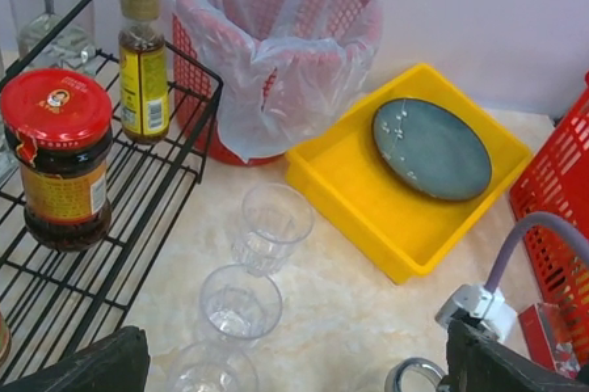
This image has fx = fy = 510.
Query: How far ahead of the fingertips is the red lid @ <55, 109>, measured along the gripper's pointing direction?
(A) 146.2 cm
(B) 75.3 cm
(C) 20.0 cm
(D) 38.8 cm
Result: C
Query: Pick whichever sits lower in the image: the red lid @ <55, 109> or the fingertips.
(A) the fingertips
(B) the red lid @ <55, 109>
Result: A
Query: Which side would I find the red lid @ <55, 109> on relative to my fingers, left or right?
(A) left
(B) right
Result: A
